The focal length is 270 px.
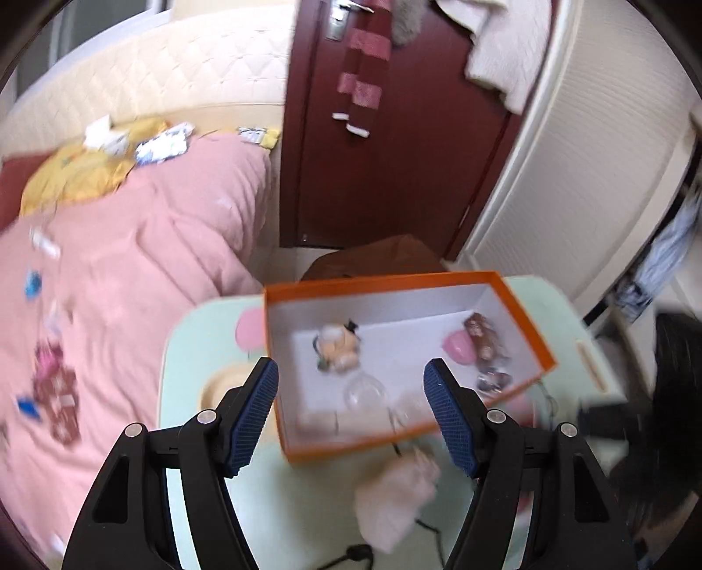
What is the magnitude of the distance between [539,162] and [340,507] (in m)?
1.035

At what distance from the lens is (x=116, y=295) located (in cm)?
28.8

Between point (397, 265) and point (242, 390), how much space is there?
746mm

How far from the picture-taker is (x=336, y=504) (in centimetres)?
15.6

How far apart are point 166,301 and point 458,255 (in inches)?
45.81

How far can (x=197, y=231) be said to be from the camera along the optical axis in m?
0.388

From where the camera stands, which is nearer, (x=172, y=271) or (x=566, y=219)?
(x=172, y=271)

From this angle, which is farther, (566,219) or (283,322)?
(566,219)

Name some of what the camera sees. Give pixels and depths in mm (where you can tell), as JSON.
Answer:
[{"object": "pale green table", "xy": [206, 333], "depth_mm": 242}, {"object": "beige bowl", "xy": [221, 385]}, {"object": "orange box", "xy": [521, 322], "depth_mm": 239}, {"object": "pink-covered bed", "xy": [110, 285]}, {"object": "small doll", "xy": [338, 346], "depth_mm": 221}, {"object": "crumpled white bag", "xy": [394, 499], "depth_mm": 143}]

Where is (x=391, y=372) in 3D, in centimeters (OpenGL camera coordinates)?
(4.0, -7.3, -24.0)

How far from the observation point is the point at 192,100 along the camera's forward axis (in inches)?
22.66

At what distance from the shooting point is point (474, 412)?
0.074 m

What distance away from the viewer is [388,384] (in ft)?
0.759

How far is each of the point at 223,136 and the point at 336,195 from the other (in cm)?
45.6

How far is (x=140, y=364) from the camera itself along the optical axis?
246 millimetres

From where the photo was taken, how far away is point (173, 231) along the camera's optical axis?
37.8 cm

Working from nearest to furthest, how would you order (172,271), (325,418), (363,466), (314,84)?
(363,466) → (325,418) → (172,271) → (314,84)

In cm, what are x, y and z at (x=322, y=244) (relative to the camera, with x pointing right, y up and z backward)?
(-10.6, 20.6, -110.0)
